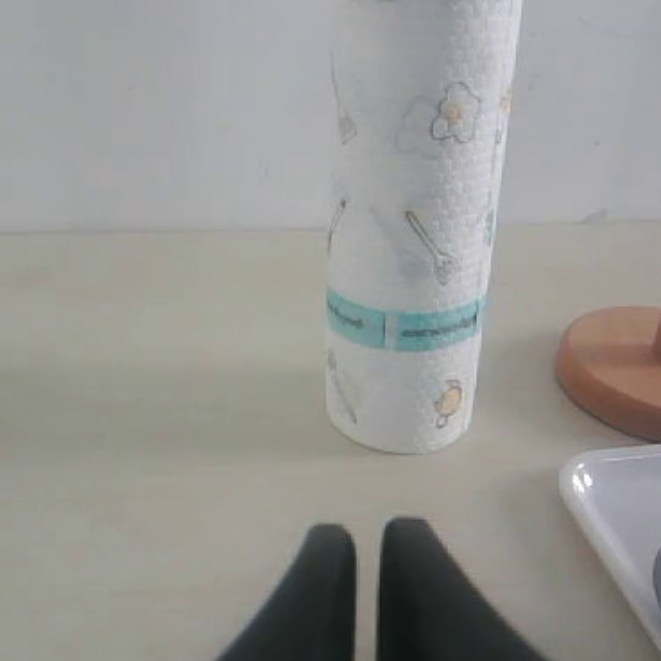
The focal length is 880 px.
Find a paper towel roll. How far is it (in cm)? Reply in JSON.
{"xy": [420, 67], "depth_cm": 34.6}
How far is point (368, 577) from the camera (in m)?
0.368
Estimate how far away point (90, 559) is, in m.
0.369
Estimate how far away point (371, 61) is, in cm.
35.1
